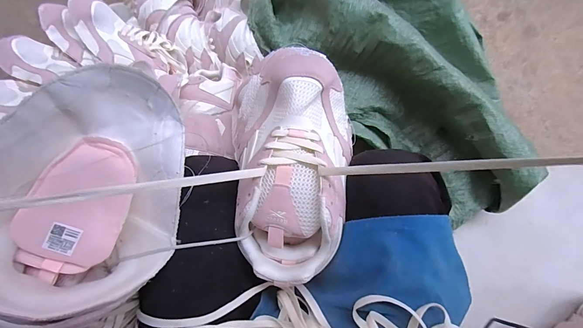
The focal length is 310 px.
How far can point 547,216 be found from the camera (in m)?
0.719

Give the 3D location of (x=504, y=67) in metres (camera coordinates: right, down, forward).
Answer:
(0.569, -0.258, 0.819)

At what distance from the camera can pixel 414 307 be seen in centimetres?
29.2

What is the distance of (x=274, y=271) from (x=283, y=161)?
113 millimetres

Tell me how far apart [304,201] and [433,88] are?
1.360ft

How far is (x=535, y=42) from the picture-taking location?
33.30 inches

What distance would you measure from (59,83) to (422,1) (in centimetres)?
68.0

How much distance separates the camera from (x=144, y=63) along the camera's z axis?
21.23 inches

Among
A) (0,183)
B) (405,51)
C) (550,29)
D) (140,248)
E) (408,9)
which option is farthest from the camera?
(550,29)

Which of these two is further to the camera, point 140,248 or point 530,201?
point 530,201

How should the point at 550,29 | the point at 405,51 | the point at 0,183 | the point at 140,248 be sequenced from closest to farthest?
the point at 0,183
the point at 140,248
the point at 405,51
the point at 550,29

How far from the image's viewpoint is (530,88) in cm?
80.6

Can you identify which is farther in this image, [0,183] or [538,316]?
[538,316]

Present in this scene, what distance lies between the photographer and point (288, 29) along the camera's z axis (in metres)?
0.699

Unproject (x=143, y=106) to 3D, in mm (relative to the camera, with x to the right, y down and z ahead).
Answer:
(-145, -57, 300)

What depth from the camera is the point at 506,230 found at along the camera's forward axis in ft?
2.341

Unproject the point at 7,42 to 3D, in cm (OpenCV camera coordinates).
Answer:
(-47.9, -20.5, 51.7)

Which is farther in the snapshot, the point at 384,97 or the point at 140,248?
the point at 384,97

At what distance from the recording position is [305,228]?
301mm

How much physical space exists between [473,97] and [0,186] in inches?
25.77

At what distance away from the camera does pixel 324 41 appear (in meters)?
0.648

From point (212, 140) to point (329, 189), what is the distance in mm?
250

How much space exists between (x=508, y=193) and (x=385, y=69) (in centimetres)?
34.0
